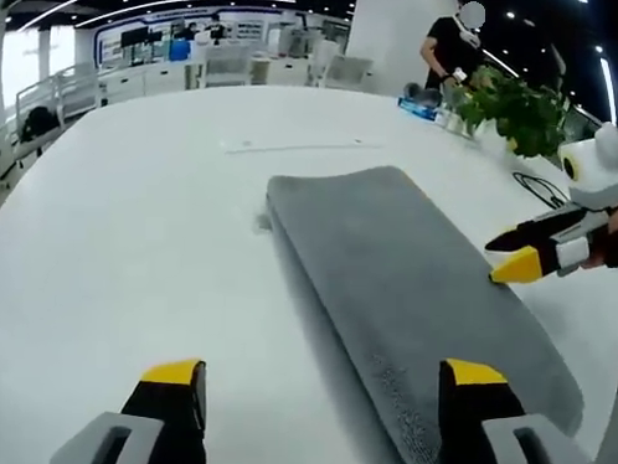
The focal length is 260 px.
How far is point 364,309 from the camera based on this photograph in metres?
0.17

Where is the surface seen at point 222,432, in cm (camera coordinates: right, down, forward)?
(-5.2, 11.0, 10.9)

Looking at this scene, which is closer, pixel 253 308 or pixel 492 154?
pixel 253 308

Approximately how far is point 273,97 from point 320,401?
2.490 ft

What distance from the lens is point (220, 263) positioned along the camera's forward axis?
206 mm

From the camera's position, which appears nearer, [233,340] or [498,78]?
[233,340]

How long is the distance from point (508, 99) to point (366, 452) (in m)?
0.82

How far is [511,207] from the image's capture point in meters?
0.38

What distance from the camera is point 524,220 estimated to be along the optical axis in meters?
0.36

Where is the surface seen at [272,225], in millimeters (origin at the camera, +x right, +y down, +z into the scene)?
(-35, -7, 250)

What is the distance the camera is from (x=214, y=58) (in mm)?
2095

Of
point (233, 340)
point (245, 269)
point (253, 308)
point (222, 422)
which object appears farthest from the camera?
point (245, 269)

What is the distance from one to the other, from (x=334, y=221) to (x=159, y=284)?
159mm

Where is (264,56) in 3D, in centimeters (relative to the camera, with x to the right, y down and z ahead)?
(-51.4, -187.4, 233.6)

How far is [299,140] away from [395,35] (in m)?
3.02

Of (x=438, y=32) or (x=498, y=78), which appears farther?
(x=438, y=32)

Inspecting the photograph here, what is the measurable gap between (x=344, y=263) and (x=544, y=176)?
40.47 inches

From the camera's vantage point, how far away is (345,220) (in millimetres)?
240

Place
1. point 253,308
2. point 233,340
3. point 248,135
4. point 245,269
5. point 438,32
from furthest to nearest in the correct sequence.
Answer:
point 438,32 → point 248,135 → point 245,269 → point 253,308 → point 233,340

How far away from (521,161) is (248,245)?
1042 millimetres

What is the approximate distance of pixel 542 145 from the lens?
0.47 m

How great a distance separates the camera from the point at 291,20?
4781 mm

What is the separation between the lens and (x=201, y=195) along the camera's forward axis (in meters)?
0.28
